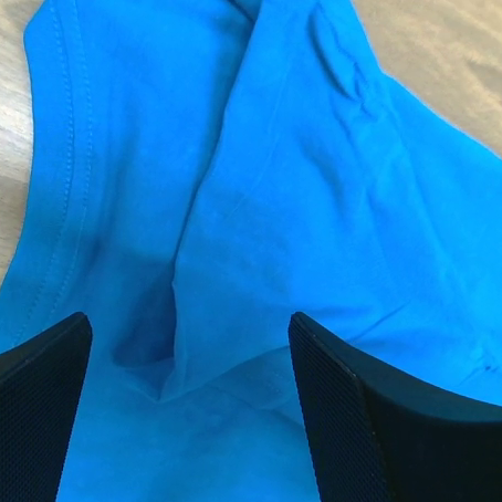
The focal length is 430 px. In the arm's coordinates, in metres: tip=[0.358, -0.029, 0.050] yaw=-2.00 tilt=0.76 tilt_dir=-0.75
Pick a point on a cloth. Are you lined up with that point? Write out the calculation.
Cloth: at (238, 175)
Spot straight below the gripper: (164, 291)
Gap right in the picture ≈ 0.032 m
Gap up in the picture ≈ 0.050 m
Picture right, in the arm's axes = (cos(yaw), sin(yaw)) = (cos(-2.00), sin(-2.00)) = (-0.416, -0.909)
Picture up, in the arm's axes = (-sin(yaw), cos(yaw)) = (0.909, -0.416)
Move = gap right · picture right + gap up · picture up = 0.032 · (-0.416, -0.909) + 0.050 · (0.909, -0.416) = (0.032, -0.050) m
Target = tip + move = (0.358, -0.029) + (0.032, -0.050) = (0.390, -0.079) m
Distance to move = √(0.032² + (-0.050)²) = 0.059 m
Lined up (within 0.02 m)? 0.059 ≥ 0.02, so no
